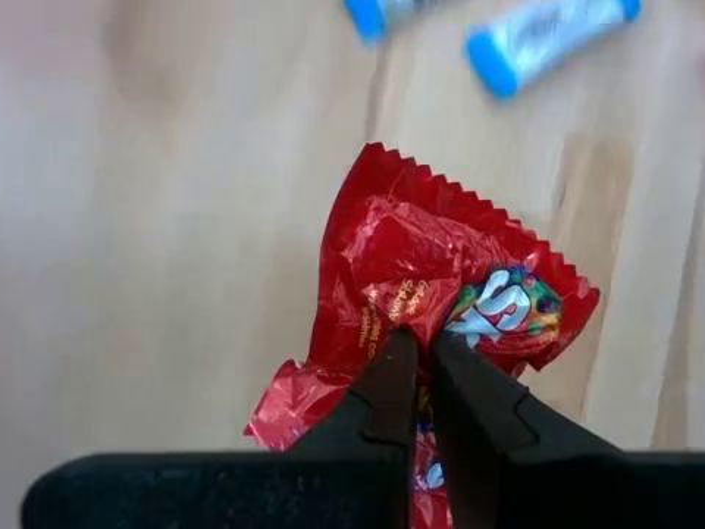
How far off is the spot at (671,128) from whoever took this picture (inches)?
About 9.8 in.

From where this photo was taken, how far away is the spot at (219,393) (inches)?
About 8.3 in.

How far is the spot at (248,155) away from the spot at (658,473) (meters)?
About 0.203 m.

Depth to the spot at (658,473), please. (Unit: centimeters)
About 3.4 cm.

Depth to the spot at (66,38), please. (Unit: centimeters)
About 20.3 cm.

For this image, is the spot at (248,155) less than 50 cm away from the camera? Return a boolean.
True

